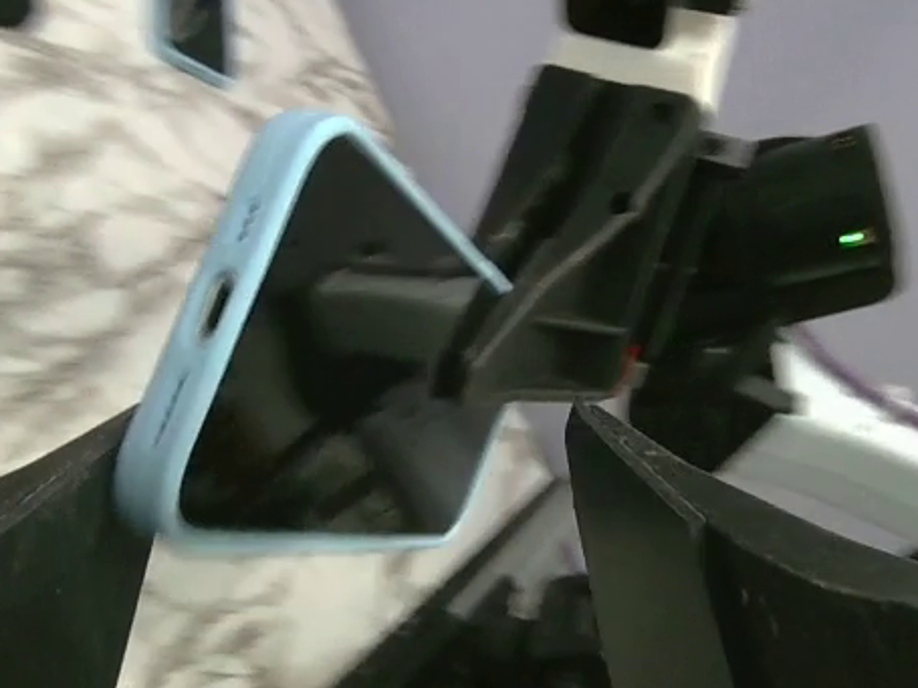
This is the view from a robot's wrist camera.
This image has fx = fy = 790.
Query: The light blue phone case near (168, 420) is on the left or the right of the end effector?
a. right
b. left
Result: b
